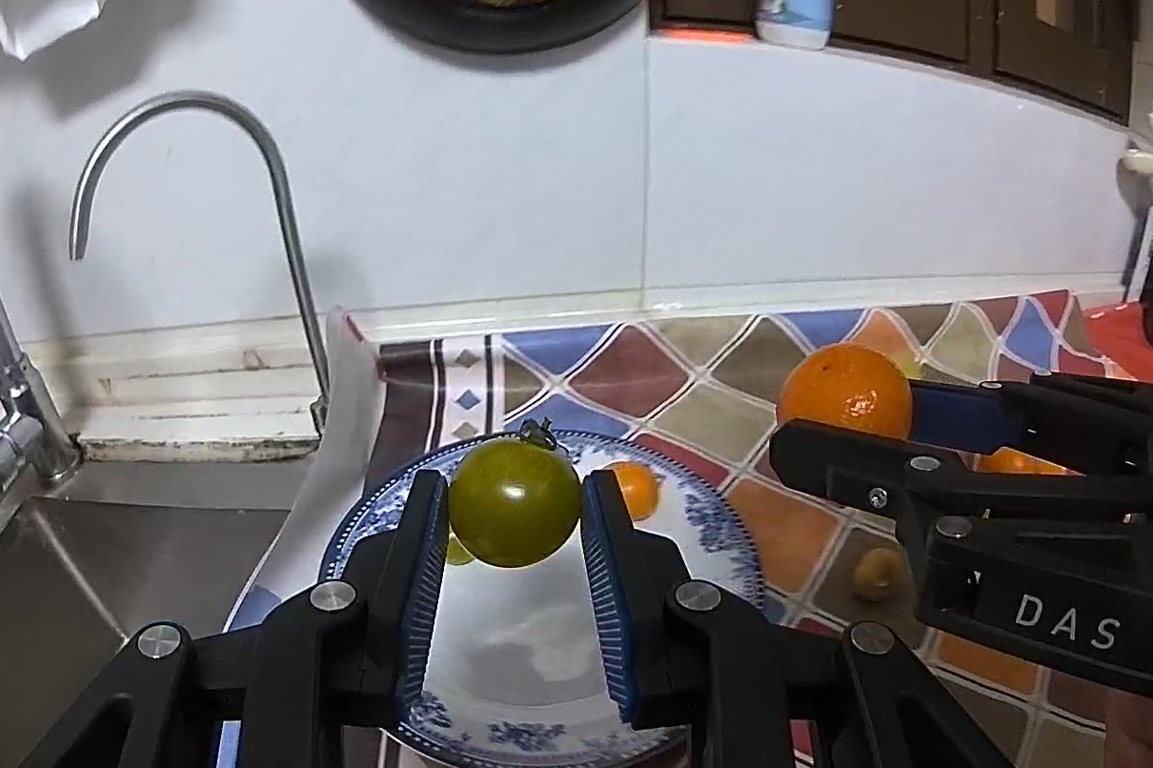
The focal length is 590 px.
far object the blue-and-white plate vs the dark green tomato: The blue-and-white plate.
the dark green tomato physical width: 3 centimetres.
